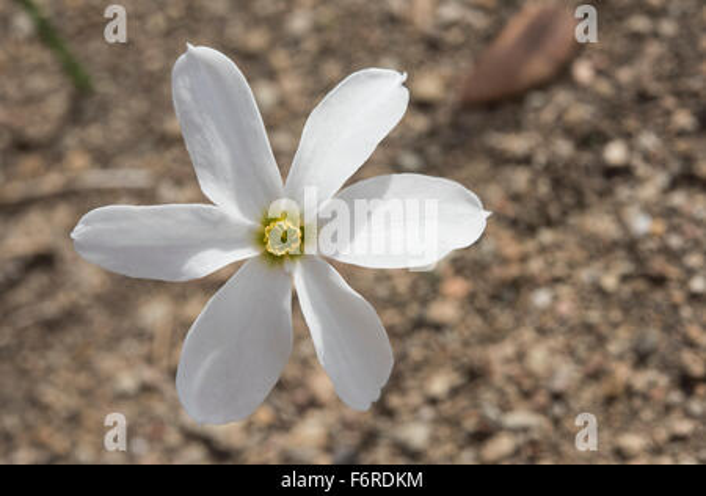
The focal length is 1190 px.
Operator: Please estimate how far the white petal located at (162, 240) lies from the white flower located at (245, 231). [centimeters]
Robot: about 0.8 centimeters
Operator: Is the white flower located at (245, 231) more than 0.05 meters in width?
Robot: no
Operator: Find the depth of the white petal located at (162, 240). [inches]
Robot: about 3.6 inches
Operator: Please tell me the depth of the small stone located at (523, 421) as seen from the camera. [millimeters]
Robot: about 115 millimeters
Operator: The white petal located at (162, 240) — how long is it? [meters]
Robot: about 0.014 meters
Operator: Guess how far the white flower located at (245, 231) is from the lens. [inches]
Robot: about 3.8 inches
